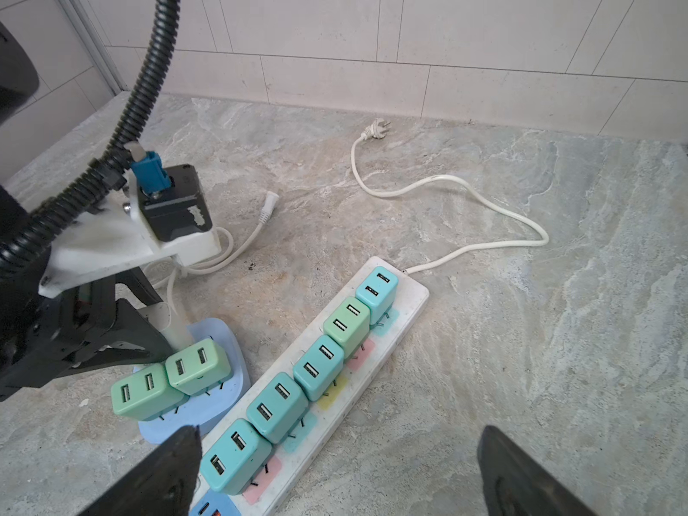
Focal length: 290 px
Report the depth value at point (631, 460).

roughly 24.9 centimeters

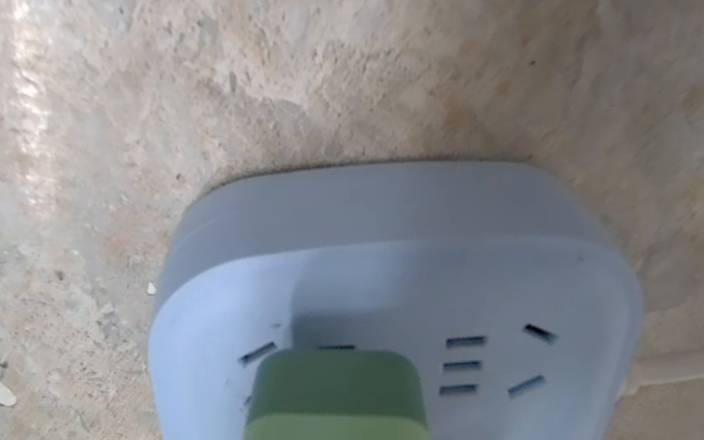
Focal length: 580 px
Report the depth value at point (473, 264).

roughly 9.2 centimeters

